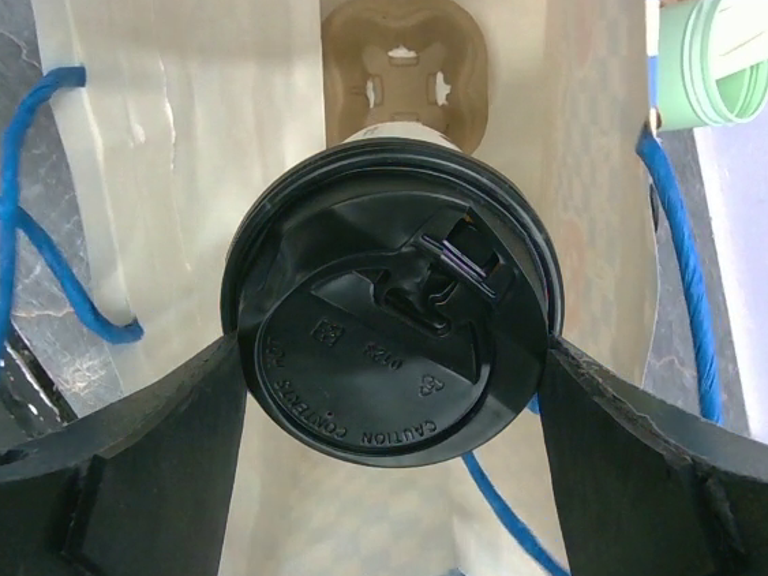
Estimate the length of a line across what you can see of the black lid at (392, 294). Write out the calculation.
Physical size: about 8.1 cm
Edges: (330, 453), (450, 149)
Size in the image = sqrt((450 - 330)^2 + (453 - 149)^2) = 327 px
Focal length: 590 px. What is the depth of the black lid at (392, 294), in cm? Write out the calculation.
Depth = focal length * physical size / size in the image = 590 * 8.1 / 327 = 14.6 cm
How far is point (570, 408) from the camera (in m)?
0.12
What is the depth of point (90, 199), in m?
0.35
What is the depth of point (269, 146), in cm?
35.6
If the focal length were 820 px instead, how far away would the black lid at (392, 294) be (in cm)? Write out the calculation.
Depth = focal length * physical size / size in the image = 820 * 8.1 / 327 = 20.3 cm
